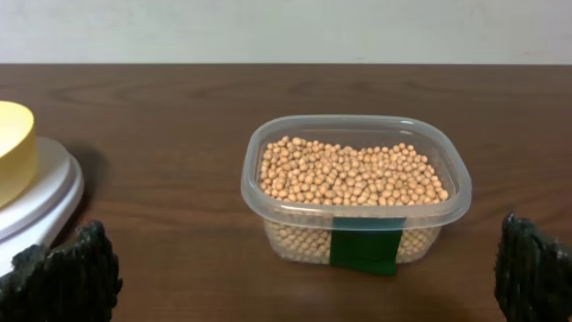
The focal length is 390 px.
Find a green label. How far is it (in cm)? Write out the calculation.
Pixel: (363, 250)
Opposite edges: (331, 238), (398, 247)
Apparent size = √((398 − 331)² + (247 − 238)²) = 68 px
Actual size ≈ 4.6 cm
Depth = focal length × actual size ÷ apparent size = 390 × 4.6 ÷ 68 = 26.4 cm
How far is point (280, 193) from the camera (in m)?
0.271
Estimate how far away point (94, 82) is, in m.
0.560
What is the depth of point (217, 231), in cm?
32.0
